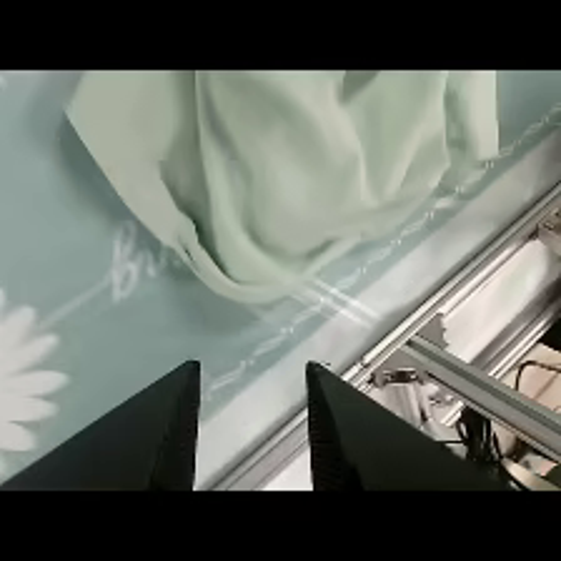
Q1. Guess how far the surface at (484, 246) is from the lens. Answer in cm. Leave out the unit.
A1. 51.7

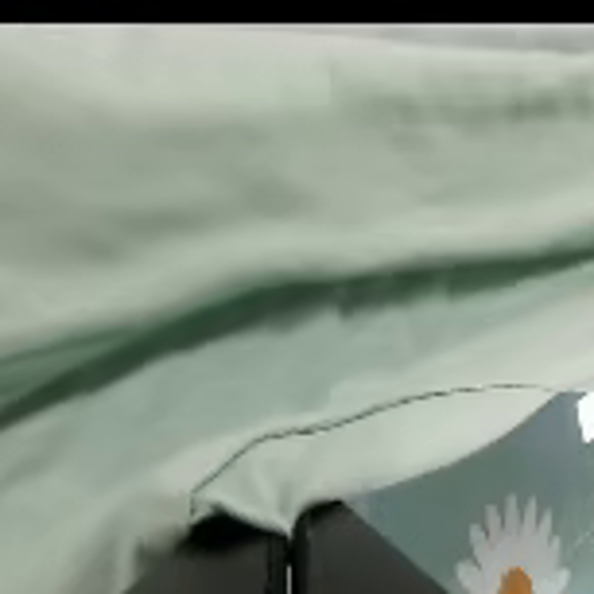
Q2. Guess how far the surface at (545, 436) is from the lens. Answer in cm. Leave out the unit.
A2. 53.8

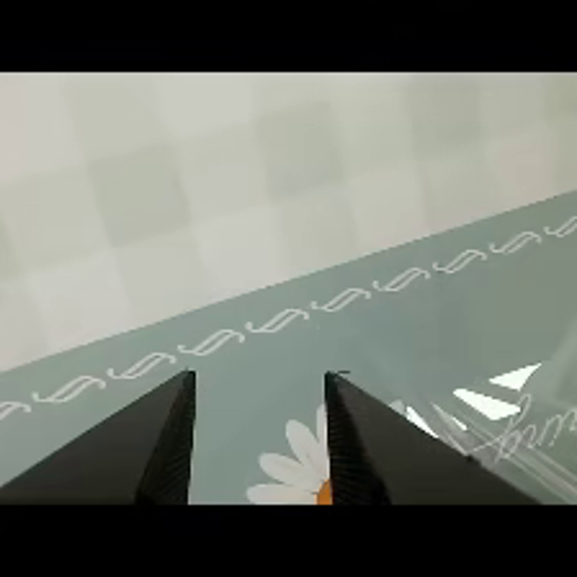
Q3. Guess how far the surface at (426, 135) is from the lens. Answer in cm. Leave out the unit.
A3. 31.3

